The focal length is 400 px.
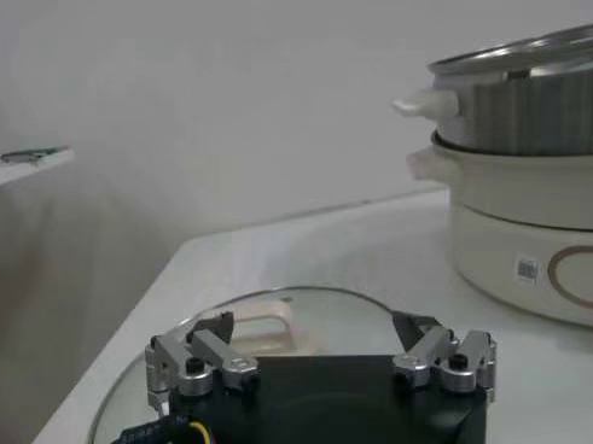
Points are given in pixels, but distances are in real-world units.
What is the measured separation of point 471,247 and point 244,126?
44.1 cm

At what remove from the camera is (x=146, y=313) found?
0.51m

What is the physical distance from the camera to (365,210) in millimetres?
680

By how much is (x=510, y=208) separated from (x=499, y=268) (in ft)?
0.20

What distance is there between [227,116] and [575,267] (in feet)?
1.79

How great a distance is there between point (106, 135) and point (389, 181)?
507 mm

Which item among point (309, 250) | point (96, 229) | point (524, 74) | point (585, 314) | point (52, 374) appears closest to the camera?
point (524, 74)

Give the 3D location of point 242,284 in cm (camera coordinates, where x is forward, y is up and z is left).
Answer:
(52.3, -8.2, 7.2)

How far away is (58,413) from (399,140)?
23.49 inches

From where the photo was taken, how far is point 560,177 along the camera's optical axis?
0.924 ft

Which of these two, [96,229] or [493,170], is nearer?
[493,170]

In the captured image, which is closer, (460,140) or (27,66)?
(460,140)

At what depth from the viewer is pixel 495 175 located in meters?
0.32

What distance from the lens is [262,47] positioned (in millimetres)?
638

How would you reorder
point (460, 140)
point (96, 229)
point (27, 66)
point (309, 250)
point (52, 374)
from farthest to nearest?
point (52, 374) → point (96, 229) → point (27, 66) → point (309, 250) → point (460, 140)

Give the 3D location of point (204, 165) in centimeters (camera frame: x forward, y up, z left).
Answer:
(71.0, 10.0, 16.4)

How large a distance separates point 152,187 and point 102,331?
35.1 centimetres

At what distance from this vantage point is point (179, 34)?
2.093 ft

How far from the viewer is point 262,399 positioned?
0.15m

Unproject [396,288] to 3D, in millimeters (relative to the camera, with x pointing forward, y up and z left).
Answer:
(437, -74, -110)

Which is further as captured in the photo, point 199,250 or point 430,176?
point 199,250

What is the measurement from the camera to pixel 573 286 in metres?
0.30

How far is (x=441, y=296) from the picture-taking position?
0.41 metres
